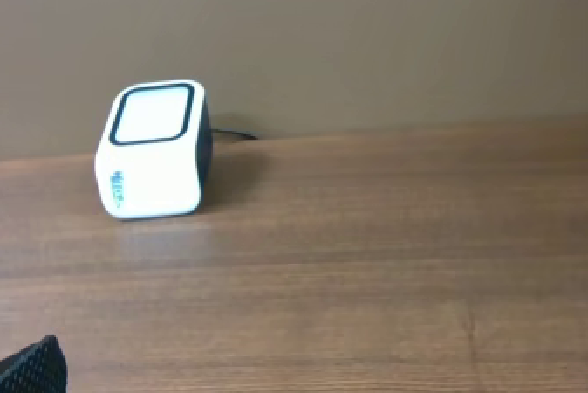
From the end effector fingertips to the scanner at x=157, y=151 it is 42.5cm.
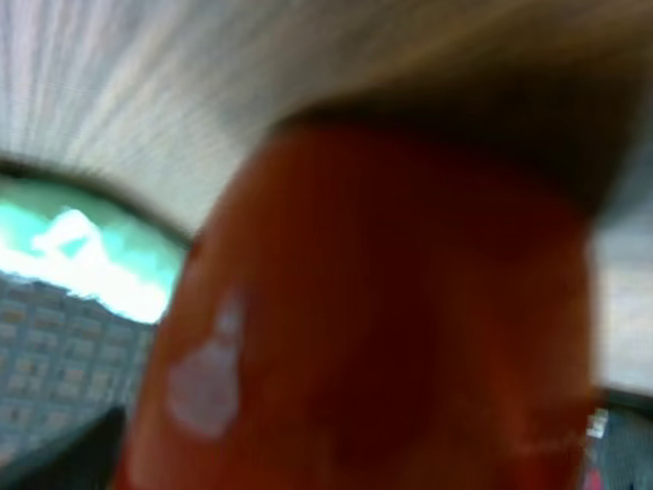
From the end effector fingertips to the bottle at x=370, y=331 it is 4.8cm.
